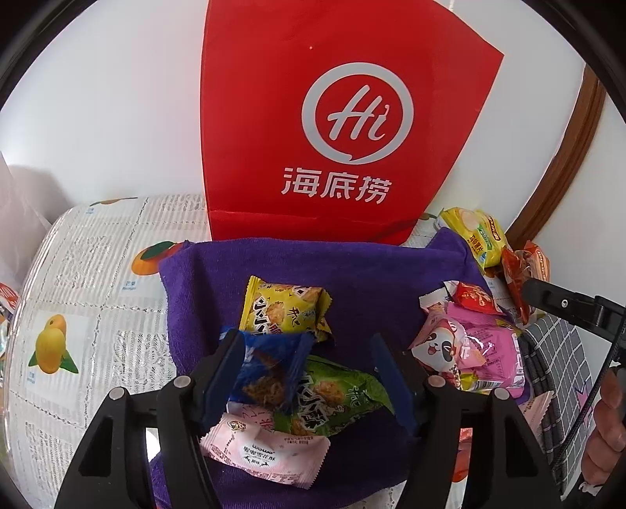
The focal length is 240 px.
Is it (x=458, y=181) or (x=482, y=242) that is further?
(x=458, y=181)

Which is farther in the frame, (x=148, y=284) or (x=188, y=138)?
(x=188, y=138)

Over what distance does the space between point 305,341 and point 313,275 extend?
9.3 centimetres

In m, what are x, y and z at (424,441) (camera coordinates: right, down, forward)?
(0.032, 0.047, 0.049)

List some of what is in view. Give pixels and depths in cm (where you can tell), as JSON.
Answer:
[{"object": "blue cookie packet", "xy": [265, 372], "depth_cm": 13.5}, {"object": "fruit-print tablecloth", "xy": [78, 298]}, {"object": "yellow packet", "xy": [282, 309], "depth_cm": 16.2}, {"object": "green packet", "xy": [336, 394], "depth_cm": 12.7}, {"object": "purple towel", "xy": [353, 270], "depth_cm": 23.9}, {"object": "pink packet", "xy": [265, 454], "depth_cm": 10.6}]

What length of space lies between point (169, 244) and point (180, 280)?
8.9 cm

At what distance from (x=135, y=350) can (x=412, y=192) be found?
0.951ft

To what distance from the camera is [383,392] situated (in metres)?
0.125

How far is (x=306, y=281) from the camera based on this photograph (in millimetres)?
224

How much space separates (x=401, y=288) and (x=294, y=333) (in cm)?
15.1

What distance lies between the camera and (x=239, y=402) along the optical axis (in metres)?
0.129

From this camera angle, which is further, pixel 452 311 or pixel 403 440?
pixel 452 311

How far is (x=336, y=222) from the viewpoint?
0.227 m

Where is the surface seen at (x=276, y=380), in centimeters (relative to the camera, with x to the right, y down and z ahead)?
(-2.0, 6.5, 13.3)

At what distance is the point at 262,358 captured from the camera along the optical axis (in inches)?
5.41

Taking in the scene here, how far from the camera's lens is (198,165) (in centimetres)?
26.1

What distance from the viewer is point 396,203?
21.5 centimetres

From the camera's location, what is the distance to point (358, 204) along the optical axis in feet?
0.697
